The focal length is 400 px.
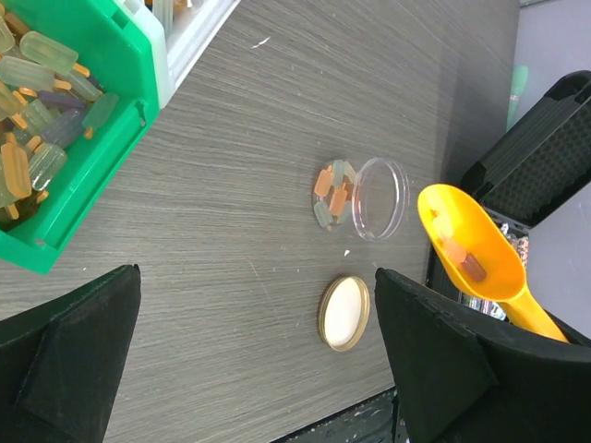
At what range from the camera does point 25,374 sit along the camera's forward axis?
7.2cm

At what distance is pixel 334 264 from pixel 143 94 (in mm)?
290

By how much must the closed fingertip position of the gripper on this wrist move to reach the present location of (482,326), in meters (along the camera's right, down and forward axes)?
(0.056, 0.004, -0.058)

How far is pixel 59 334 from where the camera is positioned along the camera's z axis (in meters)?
0.084

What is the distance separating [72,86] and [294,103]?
0.208 m

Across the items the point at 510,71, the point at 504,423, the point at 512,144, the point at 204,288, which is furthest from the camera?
the point at 510,71

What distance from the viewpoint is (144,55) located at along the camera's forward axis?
0.630 feet

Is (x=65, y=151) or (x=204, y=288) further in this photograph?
(x=204, y=288)

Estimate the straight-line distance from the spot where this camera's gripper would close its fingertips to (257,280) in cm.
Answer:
21.7

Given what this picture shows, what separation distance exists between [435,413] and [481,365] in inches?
1.10

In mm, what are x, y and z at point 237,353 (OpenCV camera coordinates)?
(-52, 119, 353)

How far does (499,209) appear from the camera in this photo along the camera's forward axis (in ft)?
2.255

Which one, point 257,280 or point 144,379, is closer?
point 144,379

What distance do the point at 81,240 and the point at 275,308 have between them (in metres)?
0.195

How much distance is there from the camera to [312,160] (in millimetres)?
407

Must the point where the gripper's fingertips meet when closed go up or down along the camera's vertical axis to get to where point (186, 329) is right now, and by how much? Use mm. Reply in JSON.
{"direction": "down", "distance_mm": 67}

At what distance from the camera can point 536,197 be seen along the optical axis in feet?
2.472

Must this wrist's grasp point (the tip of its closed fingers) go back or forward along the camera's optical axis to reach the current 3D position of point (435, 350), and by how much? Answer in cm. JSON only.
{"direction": "back", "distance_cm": 4.8}

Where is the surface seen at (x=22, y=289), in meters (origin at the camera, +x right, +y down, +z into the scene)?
(-0.161, 0.040, 0.221)

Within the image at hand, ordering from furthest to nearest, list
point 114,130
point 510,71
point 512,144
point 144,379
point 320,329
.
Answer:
point 510,71 → point 512,144 → point 320,329 → point 144,379 → point 114,130

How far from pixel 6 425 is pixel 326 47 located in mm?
412

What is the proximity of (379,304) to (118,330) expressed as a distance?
90 millimetres

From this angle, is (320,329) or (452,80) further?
(452,80)

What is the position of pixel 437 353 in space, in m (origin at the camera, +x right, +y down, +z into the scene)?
(0.034, 0.032, 0.099)

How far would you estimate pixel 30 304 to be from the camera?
225 millimetres

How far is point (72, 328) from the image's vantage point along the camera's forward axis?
0.299ft

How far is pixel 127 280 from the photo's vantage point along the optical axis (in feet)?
0.426
